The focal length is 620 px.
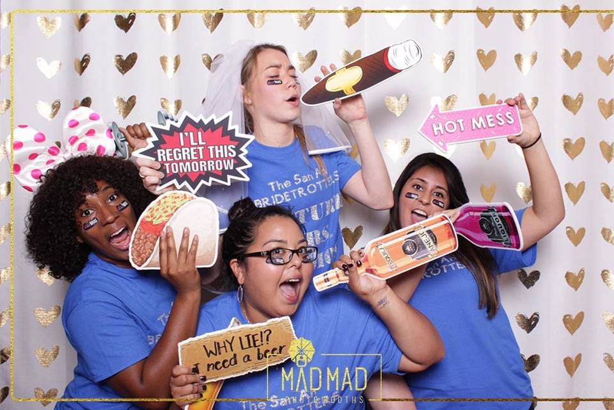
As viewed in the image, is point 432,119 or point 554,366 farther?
point 554,366

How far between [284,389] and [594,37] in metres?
1.13

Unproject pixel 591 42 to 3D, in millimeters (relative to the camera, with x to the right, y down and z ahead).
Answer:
(702, -400, 1530)

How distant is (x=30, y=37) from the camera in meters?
1.48

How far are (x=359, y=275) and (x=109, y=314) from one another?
1.65 feet

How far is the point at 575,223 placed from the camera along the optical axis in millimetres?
1546

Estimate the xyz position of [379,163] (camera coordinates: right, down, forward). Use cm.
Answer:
(15, -9, 132)

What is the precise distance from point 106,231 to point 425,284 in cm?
69

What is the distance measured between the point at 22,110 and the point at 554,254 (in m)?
1.34

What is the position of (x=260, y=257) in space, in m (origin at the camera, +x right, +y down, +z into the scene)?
(-0.09, 0.10, 1.22)

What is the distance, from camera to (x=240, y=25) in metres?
1.47

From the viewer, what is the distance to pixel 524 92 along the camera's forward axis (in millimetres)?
1498

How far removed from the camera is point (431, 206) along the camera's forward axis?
1333mm

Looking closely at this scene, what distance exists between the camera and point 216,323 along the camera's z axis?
127cm

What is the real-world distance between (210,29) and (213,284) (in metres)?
0.60

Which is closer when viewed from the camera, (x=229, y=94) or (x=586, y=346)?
(x=229, y=94)

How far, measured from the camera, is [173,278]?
123 centimetres

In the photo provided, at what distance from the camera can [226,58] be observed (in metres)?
1.33

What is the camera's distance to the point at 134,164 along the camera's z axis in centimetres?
133

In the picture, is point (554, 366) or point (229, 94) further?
point (554, 366)

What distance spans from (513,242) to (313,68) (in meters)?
0.60
